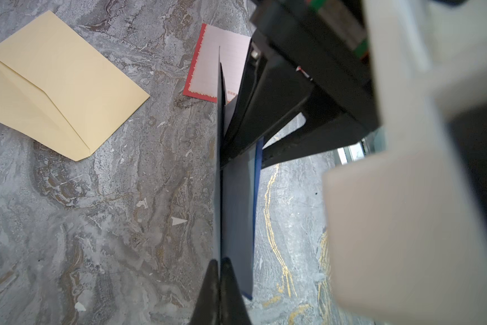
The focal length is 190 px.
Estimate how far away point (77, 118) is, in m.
0.254
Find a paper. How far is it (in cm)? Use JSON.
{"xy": [47, 86], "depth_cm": 26.3}
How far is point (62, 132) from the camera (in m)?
0.248
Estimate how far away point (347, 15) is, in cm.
6.2
